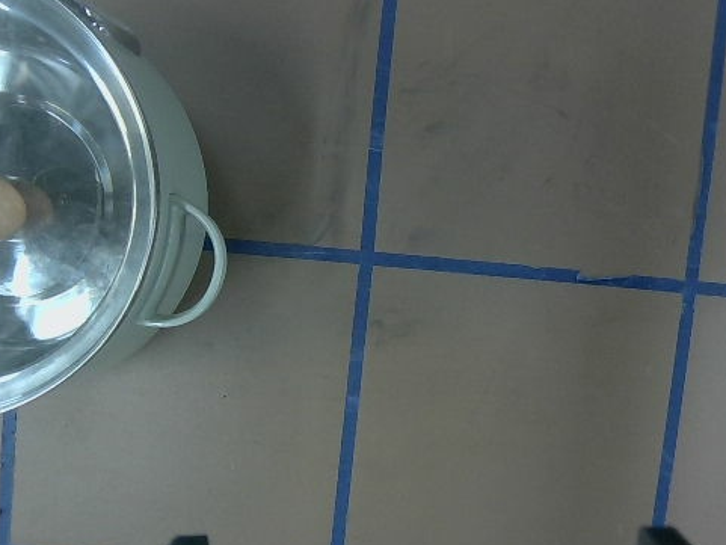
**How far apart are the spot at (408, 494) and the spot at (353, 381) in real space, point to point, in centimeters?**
9.3

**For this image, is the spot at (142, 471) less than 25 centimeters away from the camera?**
No

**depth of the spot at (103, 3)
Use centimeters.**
48.0

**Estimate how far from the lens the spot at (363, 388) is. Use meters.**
0.502

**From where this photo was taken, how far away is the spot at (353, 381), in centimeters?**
50.2

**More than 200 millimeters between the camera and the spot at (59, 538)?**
Yes

